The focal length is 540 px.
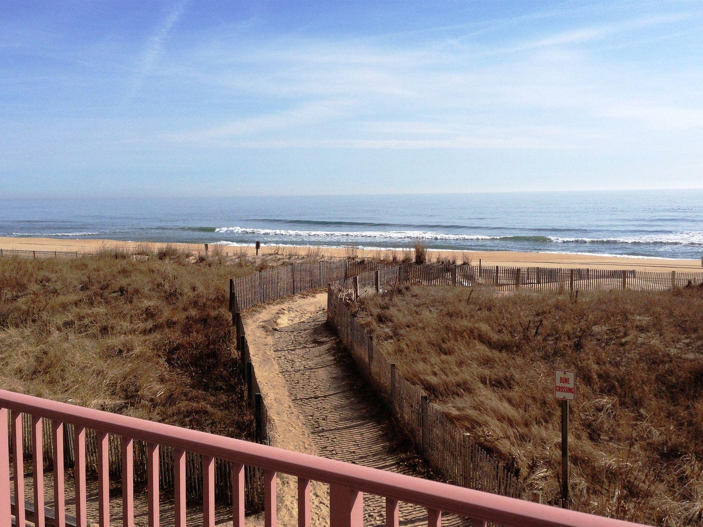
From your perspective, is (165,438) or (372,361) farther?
(372,361)

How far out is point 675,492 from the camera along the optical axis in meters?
5.96

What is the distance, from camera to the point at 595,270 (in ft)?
68.5

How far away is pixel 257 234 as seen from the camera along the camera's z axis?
63520 millimetres

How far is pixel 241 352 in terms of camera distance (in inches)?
413

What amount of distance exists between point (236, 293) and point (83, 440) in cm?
1277

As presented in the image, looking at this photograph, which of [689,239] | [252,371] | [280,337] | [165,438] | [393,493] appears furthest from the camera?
[689,239]

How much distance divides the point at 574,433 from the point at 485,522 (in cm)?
672

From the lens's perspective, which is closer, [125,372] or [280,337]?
[125,372]

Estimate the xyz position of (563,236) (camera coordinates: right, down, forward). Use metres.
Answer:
(23.37, -2.99, 59.18)

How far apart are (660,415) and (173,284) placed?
13277 mm

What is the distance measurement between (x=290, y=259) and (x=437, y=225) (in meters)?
48.7

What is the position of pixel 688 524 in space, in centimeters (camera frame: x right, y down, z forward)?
(334, 258, 530)

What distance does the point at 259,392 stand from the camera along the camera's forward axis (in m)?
7.78

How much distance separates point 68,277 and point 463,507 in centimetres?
1801

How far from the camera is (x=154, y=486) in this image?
2.30 metres

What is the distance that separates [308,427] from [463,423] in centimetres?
252

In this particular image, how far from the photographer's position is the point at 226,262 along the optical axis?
25.0m

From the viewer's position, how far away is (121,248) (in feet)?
88.5

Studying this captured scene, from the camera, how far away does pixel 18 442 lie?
113 inches

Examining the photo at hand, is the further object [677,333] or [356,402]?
[677,333]

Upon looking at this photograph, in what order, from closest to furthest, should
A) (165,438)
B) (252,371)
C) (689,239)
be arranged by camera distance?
(165,438)
(252,371)
(689,239)

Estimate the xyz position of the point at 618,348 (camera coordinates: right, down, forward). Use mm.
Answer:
(5317, 1693, 10685)
